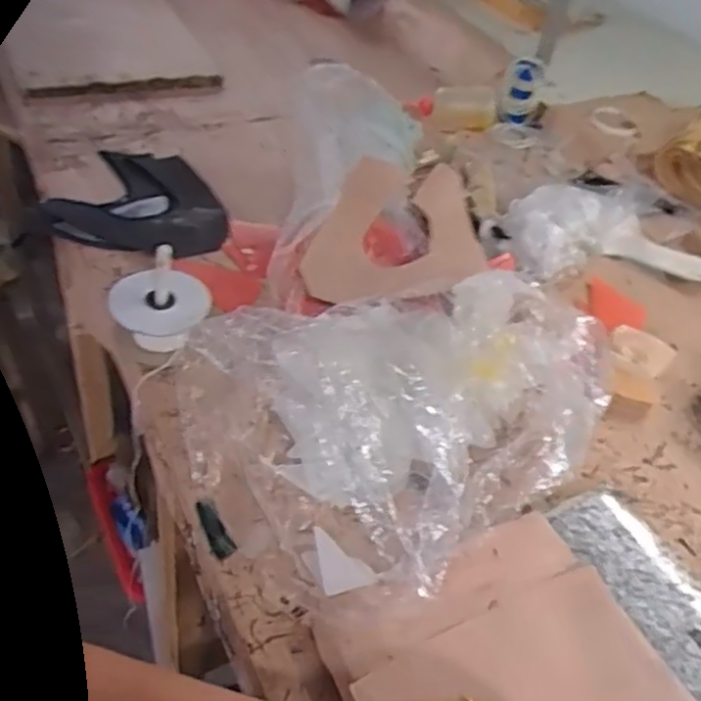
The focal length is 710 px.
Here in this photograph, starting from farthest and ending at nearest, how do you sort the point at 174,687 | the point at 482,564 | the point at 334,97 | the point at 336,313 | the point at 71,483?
the point at 71,483, the point at 334,97, the point at 336,313, the point at 482,564, the point at 174,687

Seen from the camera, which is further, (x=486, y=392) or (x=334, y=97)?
(x=334, y=97)

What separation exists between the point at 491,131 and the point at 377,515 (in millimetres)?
804

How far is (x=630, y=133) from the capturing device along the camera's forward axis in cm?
110.4

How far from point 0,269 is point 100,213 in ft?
1.447

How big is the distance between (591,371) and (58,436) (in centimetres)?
119.5

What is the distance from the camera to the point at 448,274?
2.619ft

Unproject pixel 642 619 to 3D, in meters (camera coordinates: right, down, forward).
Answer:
(0.226, 0.208, 0.552)

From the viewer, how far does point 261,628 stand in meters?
0.525

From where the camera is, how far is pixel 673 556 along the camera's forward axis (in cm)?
59.7

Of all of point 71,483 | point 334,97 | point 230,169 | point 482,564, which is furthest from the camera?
point 71,483

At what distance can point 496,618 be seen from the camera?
0.534m

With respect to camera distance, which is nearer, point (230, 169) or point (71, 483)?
point (230, 169)

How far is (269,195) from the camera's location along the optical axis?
88.8cm

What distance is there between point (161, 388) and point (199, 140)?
0.467 m

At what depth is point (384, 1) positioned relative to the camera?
135.7cm

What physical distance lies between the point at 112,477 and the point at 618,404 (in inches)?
31.69

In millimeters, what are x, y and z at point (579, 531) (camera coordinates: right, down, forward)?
(192, 152, 599)

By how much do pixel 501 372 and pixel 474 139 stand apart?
52.8 centimetres

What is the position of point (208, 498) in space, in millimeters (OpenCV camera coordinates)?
(-120, 125, 601)

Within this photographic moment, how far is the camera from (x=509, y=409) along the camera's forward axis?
2.141ft

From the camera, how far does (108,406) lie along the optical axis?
109.3 centimetres

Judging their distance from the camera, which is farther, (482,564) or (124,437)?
(124,437)
